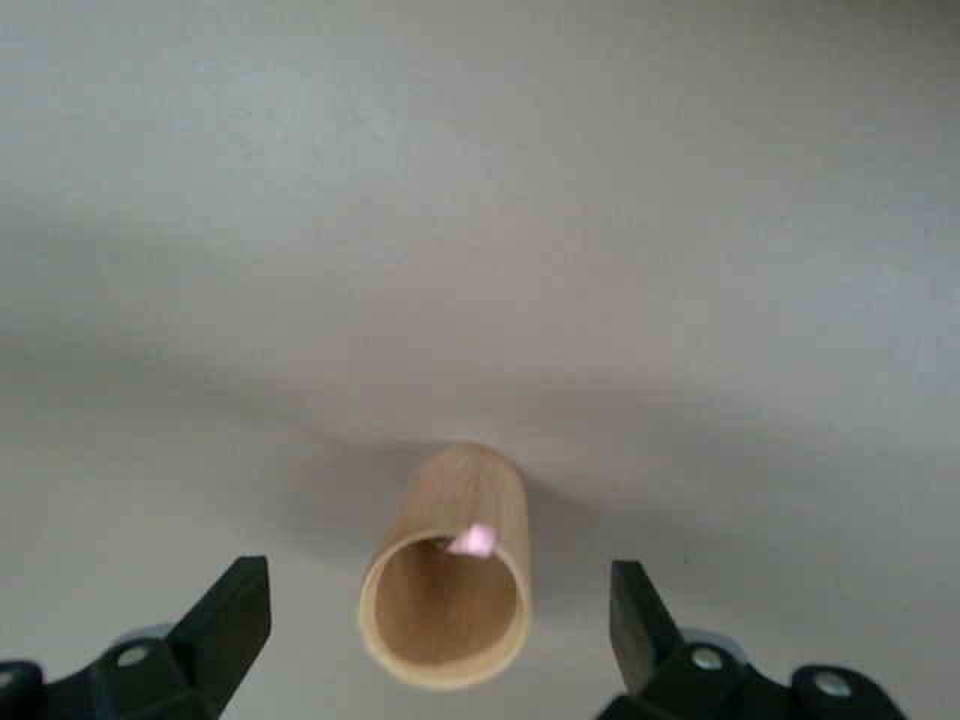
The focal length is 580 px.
Is the tan cup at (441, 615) inside 12cm of the manipulator's finger tips? (yes/no) No
